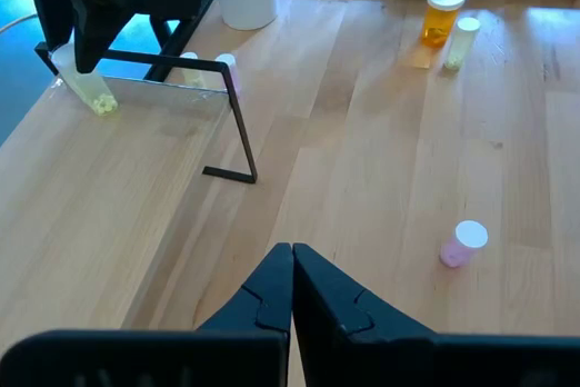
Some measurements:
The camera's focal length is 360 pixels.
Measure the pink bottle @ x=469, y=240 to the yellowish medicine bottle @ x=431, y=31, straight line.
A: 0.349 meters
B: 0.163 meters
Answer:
A
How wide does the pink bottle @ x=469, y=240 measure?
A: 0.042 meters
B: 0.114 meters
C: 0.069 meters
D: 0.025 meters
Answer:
D
